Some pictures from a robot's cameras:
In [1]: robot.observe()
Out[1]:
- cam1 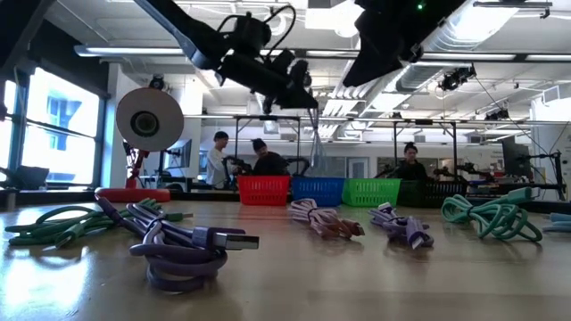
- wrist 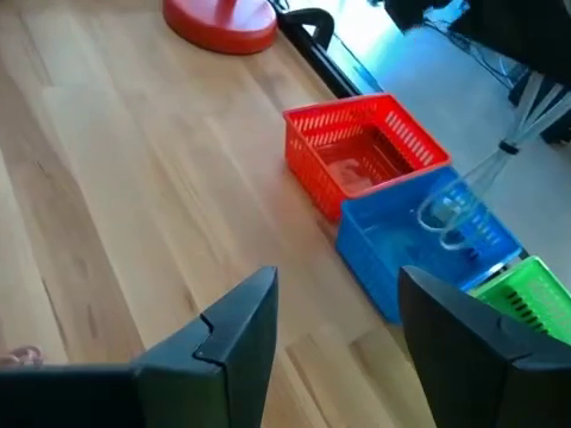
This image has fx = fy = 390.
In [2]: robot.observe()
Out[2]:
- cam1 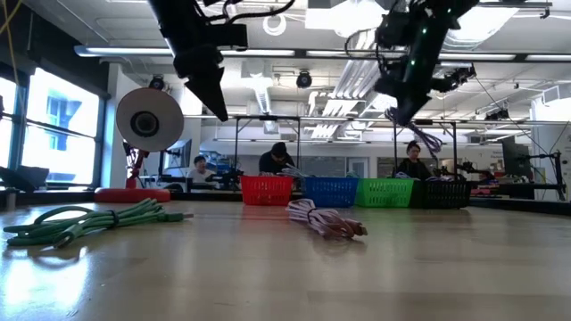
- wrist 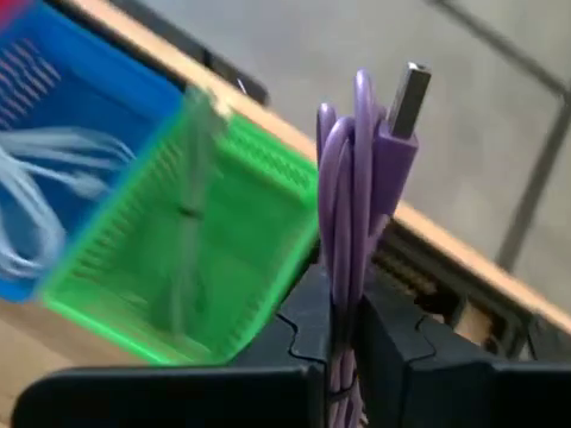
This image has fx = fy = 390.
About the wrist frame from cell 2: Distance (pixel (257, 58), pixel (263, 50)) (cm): 4
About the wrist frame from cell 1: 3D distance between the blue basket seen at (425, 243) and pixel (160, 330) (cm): 27
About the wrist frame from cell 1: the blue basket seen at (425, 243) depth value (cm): 39
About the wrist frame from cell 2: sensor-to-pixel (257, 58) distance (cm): 135
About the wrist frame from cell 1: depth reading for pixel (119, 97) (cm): 40
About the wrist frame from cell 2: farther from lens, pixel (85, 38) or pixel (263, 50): pixel (263, 50)
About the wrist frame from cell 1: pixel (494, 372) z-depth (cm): 6
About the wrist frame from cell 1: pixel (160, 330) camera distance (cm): 28
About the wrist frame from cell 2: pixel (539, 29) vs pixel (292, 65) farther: pixel (539, 29)
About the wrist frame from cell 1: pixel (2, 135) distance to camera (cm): 34
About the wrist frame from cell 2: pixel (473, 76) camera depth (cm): 152
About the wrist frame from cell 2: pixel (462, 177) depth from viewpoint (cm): 140
